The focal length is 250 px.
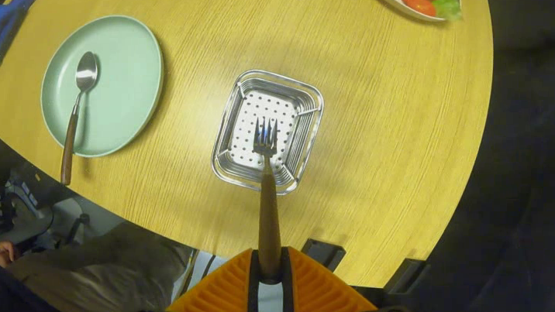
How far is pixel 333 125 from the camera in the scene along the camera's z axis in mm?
305

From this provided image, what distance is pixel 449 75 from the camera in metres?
0.312

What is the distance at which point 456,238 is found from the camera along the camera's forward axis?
33.5cm

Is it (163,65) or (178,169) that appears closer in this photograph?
(163,65)

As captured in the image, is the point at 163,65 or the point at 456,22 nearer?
the point at 163,65

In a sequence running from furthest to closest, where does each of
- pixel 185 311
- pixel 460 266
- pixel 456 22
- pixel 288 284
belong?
pixel 460 266 > pixel 456 22 > pixel 288 284 > pixel 185 311

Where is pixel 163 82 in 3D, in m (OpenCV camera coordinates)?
(-0.143, -0.107, 0.285)

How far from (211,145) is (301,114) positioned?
11.4cm

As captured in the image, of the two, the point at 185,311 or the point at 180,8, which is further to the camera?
the point at 180,8

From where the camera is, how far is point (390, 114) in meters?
0.310

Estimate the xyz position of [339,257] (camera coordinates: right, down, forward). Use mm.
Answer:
(84, 154, 306)

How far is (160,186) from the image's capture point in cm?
29.4

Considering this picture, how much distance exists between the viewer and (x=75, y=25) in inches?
10.19

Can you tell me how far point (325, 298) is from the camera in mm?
87

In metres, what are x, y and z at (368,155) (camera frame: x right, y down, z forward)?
(0.117, -0.001, 0.312)

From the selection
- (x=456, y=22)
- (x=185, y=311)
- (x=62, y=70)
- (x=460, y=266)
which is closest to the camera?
(x=185, y=311)

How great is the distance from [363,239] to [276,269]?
0.239 metres

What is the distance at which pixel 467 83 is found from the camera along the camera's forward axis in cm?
31.5

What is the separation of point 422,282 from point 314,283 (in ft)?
1.234

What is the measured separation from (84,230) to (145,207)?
4.044 ft

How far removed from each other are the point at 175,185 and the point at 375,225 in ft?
0.889

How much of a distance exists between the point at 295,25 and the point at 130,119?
253mm

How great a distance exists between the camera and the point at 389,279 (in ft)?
1.085
